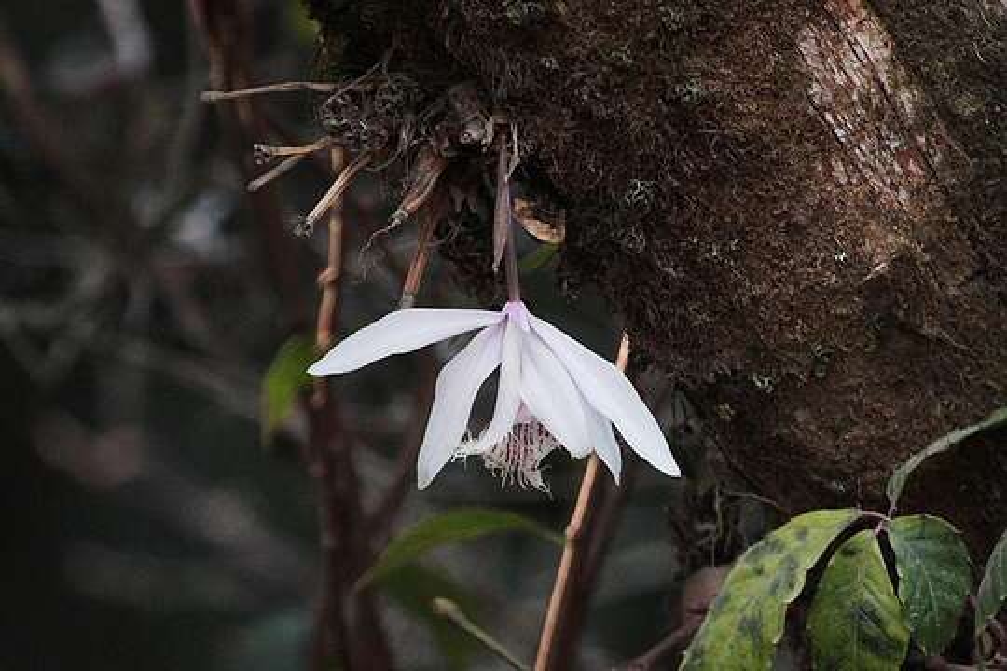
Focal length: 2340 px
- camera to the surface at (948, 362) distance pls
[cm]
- It's about 52.8cm away.
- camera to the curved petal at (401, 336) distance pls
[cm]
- It's about 50.9cm away.
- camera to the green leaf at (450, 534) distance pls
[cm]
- It's about 67.2cm away.
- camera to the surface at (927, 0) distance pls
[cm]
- It's about 51.8cm away.
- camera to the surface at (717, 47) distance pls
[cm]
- It's about 50.2cm away.
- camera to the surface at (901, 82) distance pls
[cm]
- It's about 51.3cm away.
